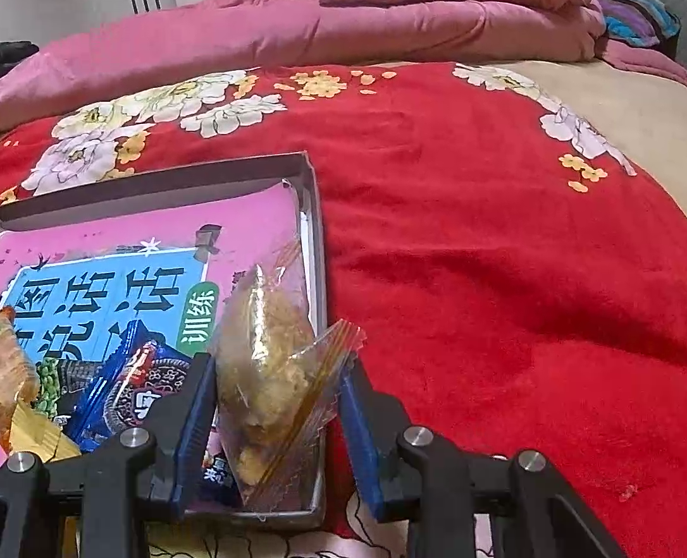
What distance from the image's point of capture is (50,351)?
0.583ft

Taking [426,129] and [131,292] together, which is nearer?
[131,292]

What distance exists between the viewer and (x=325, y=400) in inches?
4.27

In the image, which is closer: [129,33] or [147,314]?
[147,314]

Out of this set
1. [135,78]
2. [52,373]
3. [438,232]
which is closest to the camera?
[52,373]

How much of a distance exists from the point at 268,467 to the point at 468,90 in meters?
0.407

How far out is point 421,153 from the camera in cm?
28.6

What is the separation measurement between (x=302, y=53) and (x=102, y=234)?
1.460 feet

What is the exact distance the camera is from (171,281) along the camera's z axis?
218 millimetres

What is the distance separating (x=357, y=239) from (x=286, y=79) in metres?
0.295

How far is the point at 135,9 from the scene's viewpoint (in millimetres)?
2295

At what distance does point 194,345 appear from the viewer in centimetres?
18.5

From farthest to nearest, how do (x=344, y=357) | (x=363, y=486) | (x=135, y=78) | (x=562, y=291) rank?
(x=135, y=78) > (x=562, y=291) > (x=344, y=357) > (x=363, y=486)

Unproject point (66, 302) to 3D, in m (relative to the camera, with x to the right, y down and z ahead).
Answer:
(-0.178, 0.017, 0.204)

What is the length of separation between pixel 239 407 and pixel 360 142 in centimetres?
24.7

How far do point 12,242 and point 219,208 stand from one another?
201 mm

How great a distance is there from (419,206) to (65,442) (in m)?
0.225

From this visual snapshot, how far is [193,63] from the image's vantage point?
0.499 metres

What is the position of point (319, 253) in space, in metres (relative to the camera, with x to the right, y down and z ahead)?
(-0.012, -0.013, 0.197)

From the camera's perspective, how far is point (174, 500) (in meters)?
0.061

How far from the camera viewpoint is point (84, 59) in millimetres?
489

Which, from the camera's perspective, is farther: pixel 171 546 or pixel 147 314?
pixel 147 314

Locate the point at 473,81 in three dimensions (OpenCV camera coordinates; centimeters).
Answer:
(16.0, -22.4, 39.2)
